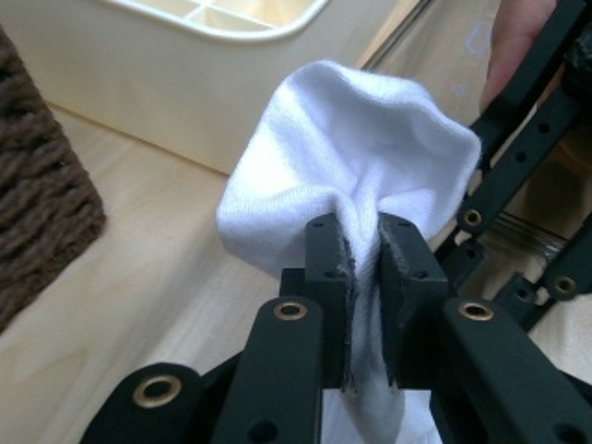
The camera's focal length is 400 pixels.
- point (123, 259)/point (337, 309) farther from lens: Point (123, 259)
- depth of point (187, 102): 16 cm
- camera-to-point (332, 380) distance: 8 cm
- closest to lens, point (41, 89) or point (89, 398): Point (89, 398)
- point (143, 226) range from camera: 18 cm
